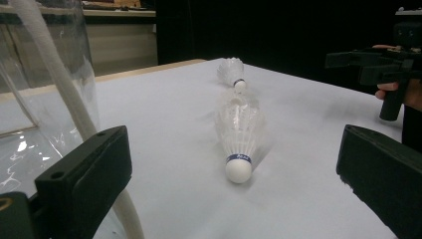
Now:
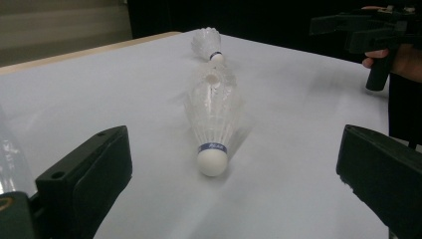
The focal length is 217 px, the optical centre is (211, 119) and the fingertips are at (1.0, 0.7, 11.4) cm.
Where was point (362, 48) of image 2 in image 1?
[372, 80]
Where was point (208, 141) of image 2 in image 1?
[236, 153]
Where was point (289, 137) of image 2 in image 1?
[305, 156]
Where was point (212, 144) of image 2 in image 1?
[239, 155]
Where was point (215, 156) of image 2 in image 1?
[241, 165]
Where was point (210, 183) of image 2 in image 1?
[236, 189]
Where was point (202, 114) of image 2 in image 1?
[231, 129]
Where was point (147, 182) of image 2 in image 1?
[182, 185]
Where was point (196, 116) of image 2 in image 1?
[226, 131]
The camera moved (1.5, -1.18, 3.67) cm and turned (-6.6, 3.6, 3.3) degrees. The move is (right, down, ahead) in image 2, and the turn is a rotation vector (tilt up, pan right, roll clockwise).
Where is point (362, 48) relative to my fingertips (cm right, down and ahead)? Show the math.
In image 1: (372, 80)
Lens distortion: small
With the camera's turn undone = (372, 80) rotated by (6.6, -3.6, -3.3) degrees = (353, 47)
Shift in x = 353 - 362 = -9 px, too small to triangulate
Depth by eye ≈ 24.5 cm
Right of the camera ≈ 17.3 cm
Down from the camera ≈ -8.1 cm
From the fingertips = (right, down, depth) - fingertips = (17.3, -8.1, 24.5) - (1.0, 0.7, 11.4) = (16.3, -8.8, 13.1) cm
Would closing now pinch that exact spot? no
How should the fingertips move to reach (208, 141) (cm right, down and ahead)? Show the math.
In image 1: (236, 153)
Lens distortion: small
With the camera's turn undone = (236, 153) rotated by (6.6, -3.6, -3.3) degrees = (223, 127)
Shift in x = 223 - 208 = 15 px
Pixels from centre = 223 - 211 = 12 px
Depth = (focal length · move right - pixels from centre · move ahead) / shift = (217 · 1.5 - 12 · 3.67) / 15 = (325.5 - 44.04) / 15 = 281.46 / 15 = 18.8 cm
Right of the camera = (x - centre x) · depth / focal length = (208 - 211) · 18.8 / 217 = -0.3 cm
Down from the camera = (y - centre y) · depth / focal length = (141 - 119) · 18.8 / 217 = 1.9 cm
From the fingertips = (right, down, depth) - fingertips = (-0.3, 1.9, 18.8) - (1.0, 0.7, 11.4) = (-1.3, 1.2, 7.4) cm
Would closing now pinch that exact spot? no
